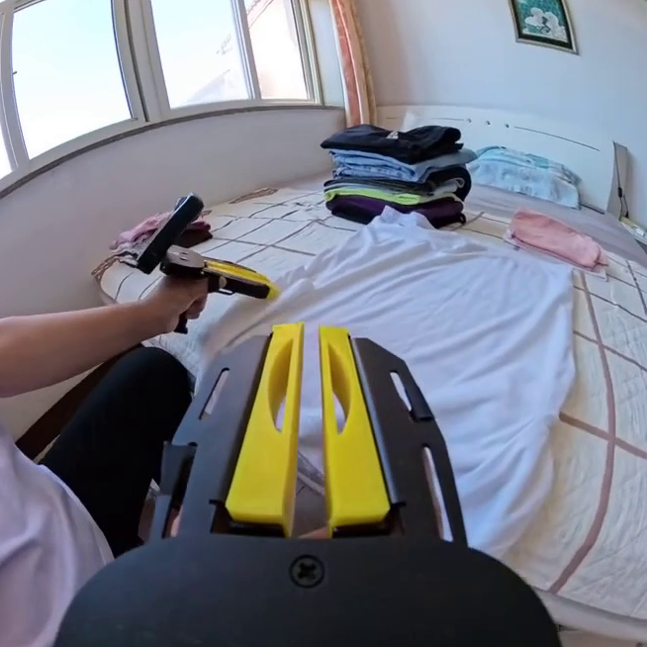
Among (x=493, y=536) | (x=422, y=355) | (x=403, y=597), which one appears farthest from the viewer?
(x=422, y=355)

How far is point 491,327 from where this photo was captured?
338mm

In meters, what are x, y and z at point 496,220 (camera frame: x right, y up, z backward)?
(0.540, 0.340, -0.759)

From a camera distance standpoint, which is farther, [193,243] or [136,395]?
[193,243]

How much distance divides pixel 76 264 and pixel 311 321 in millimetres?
1130

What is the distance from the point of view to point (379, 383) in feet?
0.294

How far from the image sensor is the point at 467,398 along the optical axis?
25.9 centimetres

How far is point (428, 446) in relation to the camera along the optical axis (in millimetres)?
70

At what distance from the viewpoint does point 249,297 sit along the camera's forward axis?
0.444m

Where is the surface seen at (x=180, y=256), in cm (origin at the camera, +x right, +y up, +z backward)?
(-19.5, 9.7, -35.0)

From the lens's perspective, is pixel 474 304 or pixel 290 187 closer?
pixel 474 304

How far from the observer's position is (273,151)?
144.9cm

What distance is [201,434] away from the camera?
70 millimetres

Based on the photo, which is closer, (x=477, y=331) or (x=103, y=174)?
(x=477, y=331)

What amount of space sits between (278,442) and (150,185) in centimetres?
139.3

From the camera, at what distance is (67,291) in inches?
33.40

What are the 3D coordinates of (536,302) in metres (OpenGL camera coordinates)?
(0.352, 0.047, -0.385)

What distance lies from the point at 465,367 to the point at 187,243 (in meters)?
0.796

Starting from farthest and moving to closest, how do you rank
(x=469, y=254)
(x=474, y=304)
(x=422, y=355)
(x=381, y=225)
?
(x=381, y=225) → (x=469, y=254) → (x=474, y=304) → (x=422, y=355)

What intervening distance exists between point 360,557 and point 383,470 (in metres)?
0.025

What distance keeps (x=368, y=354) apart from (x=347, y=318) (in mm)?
281

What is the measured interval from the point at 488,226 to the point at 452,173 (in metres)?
0.180

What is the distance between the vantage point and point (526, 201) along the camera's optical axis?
1058mm
